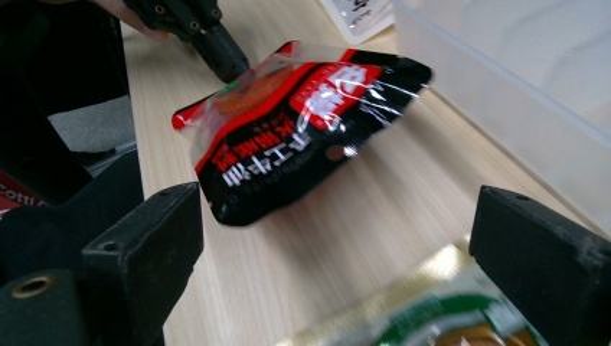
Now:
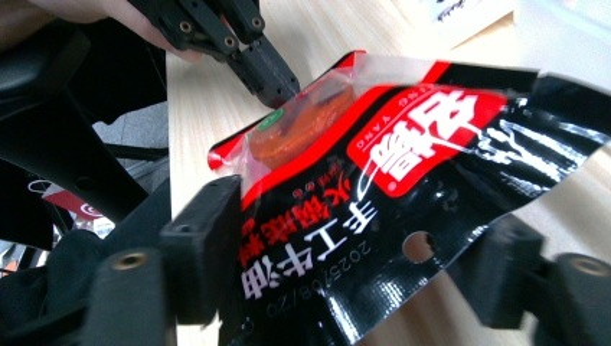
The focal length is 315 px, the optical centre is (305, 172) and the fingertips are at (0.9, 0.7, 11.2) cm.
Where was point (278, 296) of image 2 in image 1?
[251, 183]
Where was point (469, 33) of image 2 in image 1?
[372, 33]
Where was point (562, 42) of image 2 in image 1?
[420, 38]
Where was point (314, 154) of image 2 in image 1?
[267, 105]
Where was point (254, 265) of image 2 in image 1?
[231, 168]
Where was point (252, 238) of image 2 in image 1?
[228, 155]
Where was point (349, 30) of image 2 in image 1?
[288, 28]
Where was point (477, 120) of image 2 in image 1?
[367, 82]
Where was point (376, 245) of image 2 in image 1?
[310, 155]
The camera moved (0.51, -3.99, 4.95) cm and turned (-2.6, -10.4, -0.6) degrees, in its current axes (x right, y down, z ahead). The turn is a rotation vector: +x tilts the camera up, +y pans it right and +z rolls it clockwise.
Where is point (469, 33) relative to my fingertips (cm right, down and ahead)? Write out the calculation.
In image 1: (372, 33)
Lens distortion: small
Without the rotation = (372, 33) rotated by (2.6, 10.4, 0.6) degrees = (439, 8)
Parallax in x = 439 − 469 = -30 px
Pixels from centre = 439 − 305 = 134 px
Depth = (focal length × move right − pixels from centre × move ahead) ÷ parallax = (315 × 0.51 − 134 × 4.95) ÷ (-30) = (160.65 − 663.3) ÷ (-30) = -502.65 ÷ (-30) = 16.8 cm
Right of the camera ≈ 8.9 cm
Down from the camera ≈ -7.5 cm
From the fingertips = (right, down, depth) − fingertips = (8.9, -7.5, 16.8) − (0.9, 0.7, 11.2) = (8.0, -8.2, 5.6) cm
Is that point where the fingertips would close? no
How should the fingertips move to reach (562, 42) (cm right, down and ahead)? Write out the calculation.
In image 1: (420, 38)
Lens distortion: small
Without the rotation = (420, 38) rotated by (2.6, 10.4, 0.6) degrees = (495, 9)
Parallax in x = 495 − 562 = -67 px
Pixels from centre = 495 − 305 = 190 px
Depth = (focal length × move right − pixels from centre × move ahead) ÷ parallax = (315 × 0.51 − 190 × 4.95) ÷ (-67) = (160.65 − 940.5) ÷ (-67) = -779.85 ÷ (-67) = 11.6 cm
Right of the camera ≈ 9.6 cm
Down from the camera ≈ -4.9 cm
From the fingertips = (right, down, depth) − fingertips = (9.6, -4.9, 11.6) − (0.9, 0.7, 11.2) = (8.7, -5.6, 0.4) cm
Is that point where the fingertips would close? no
